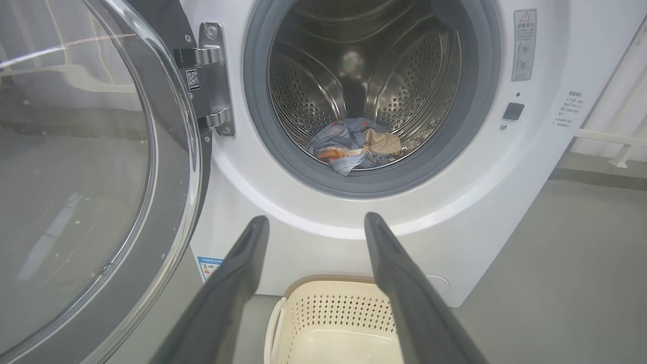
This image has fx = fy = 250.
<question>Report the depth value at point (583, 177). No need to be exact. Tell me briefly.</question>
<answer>It's 47 inches away.</answer>
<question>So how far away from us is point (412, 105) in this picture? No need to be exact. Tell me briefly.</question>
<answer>24 inches from the camera.</answer>
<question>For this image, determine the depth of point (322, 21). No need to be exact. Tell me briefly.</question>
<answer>It's about 24 inches away.</answer>
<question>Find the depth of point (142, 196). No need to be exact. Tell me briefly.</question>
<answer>It's about 10 inches away.</answer>
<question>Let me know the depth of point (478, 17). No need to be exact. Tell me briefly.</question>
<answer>Somewhere near 11 inches.</answer>
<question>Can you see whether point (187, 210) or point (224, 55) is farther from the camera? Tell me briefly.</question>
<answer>point (224, 55)</answer>
